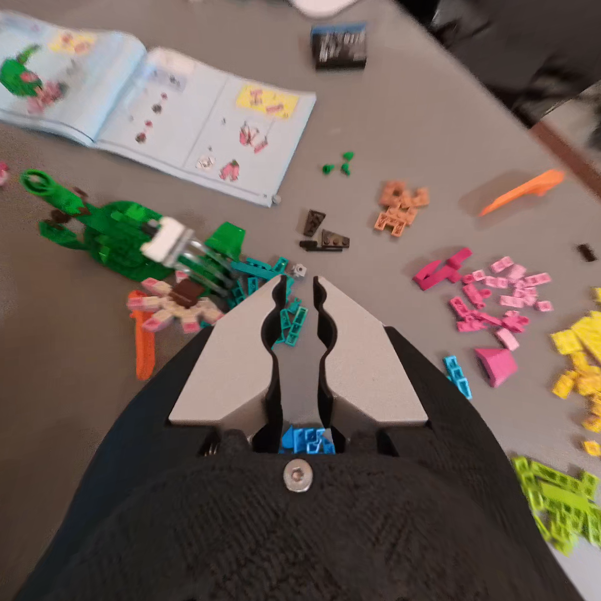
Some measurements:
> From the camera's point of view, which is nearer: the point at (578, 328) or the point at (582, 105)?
Looks like the point at (578, 328).
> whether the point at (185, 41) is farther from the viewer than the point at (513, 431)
yes
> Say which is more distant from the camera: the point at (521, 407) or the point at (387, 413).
the point at (521, 407)
